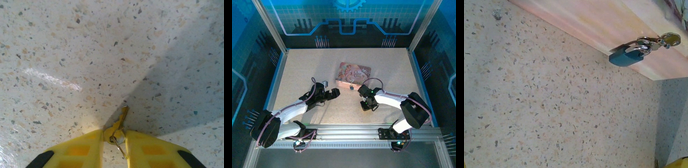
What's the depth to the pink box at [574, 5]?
roughly 6.2 in

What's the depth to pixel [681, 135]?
roughly 13.9 in

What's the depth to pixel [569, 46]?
roughly 8.1 in

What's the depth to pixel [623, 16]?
roughly 6.3 in

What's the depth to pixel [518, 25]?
roughly 6.8 in

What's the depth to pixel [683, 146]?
roughly 14.0 in

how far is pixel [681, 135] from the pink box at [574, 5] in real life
roughly 11.7 in

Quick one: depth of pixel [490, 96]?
roughly 6.0 in

